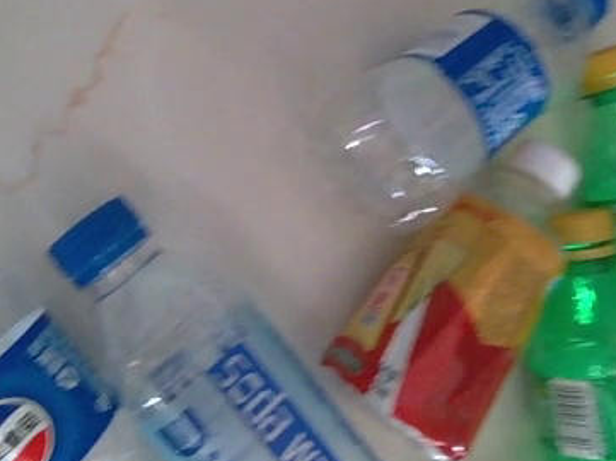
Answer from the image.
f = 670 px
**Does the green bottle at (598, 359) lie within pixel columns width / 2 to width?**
Yes

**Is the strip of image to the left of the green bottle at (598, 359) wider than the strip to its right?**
Yes

